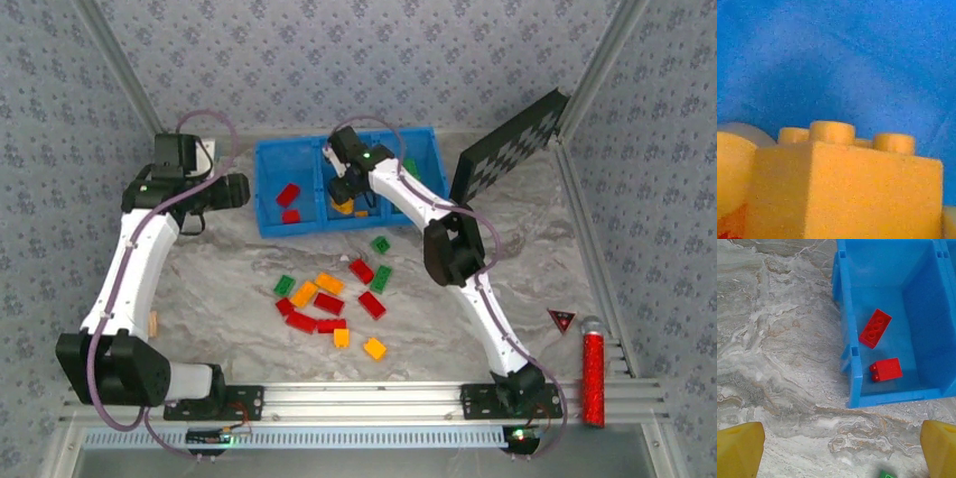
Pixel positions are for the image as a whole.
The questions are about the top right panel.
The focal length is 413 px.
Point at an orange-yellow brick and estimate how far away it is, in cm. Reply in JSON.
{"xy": [844, 232], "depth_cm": 7.5}
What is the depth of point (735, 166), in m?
0.102
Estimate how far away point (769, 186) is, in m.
0.089
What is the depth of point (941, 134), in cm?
13.9
